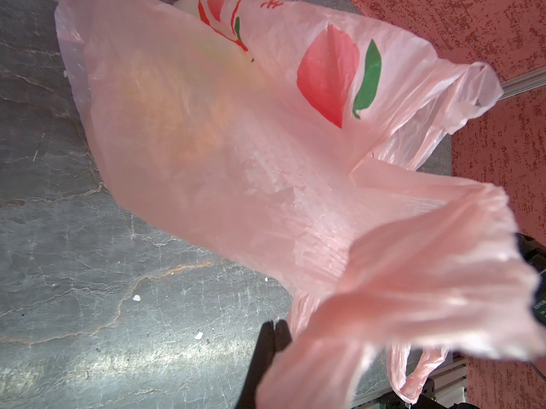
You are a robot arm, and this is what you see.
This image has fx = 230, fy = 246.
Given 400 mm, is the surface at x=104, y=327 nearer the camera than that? yes
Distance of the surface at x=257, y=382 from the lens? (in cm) roughly 6 cm
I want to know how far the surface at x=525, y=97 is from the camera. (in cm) roughly 65 cm
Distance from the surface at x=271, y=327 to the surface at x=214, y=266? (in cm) roughly 21 cm
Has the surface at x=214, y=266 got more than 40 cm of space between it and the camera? no
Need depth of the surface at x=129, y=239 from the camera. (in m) roughly 0.24 m
